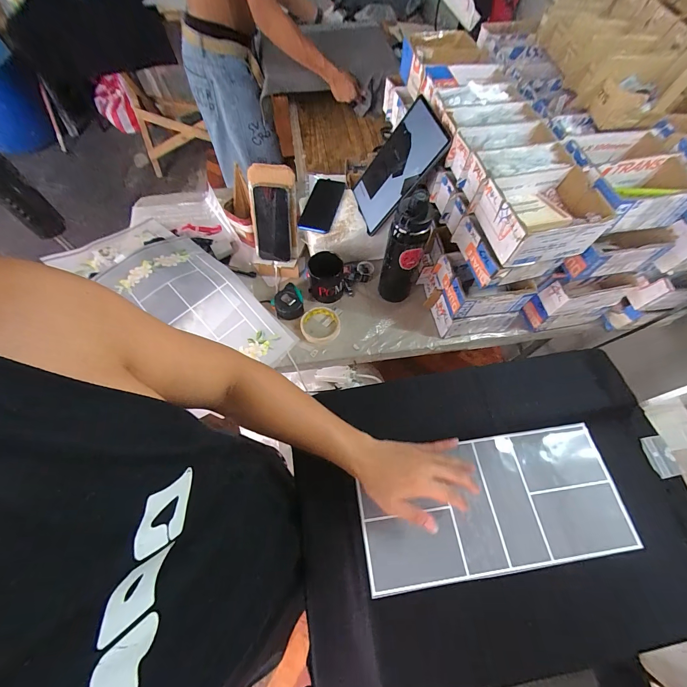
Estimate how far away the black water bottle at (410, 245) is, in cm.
69.4
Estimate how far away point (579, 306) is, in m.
0.687
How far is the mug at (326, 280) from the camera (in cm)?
77.1
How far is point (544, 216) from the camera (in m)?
0.513
